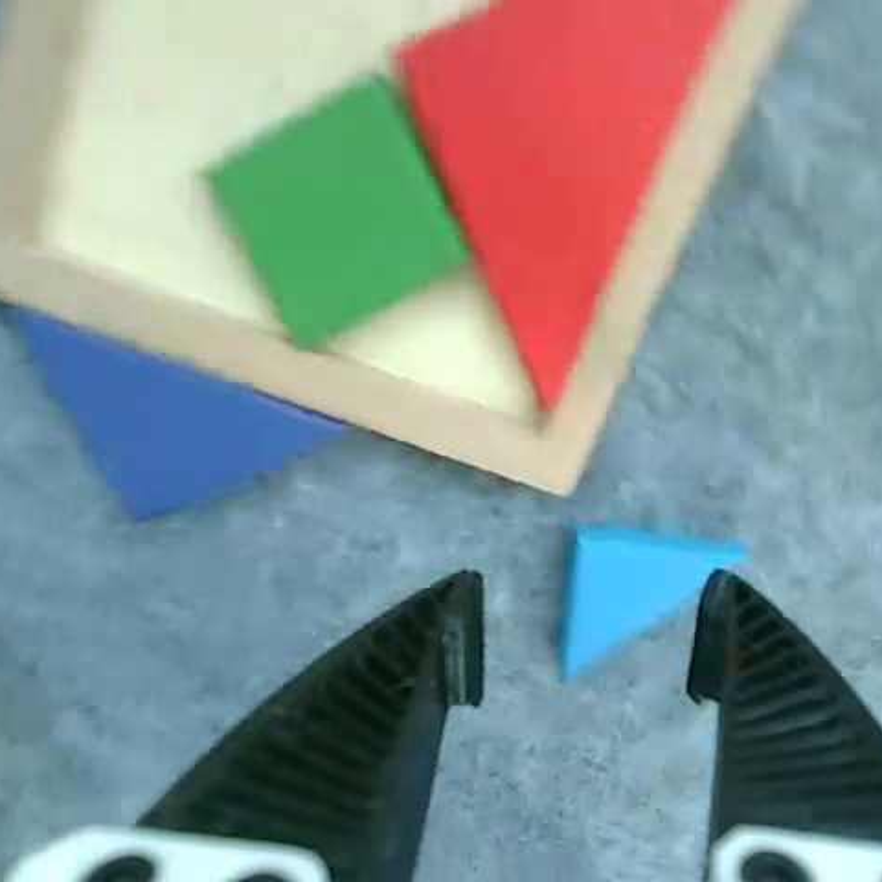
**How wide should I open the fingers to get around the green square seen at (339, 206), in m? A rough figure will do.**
0.04 meters.

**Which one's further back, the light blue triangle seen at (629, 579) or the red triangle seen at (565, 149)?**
The light blue triangle.

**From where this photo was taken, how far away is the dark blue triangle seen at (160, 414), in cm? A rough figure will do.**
16 centimeters.

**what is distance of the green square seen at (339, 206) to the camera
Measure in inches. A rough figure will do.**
6 inches.

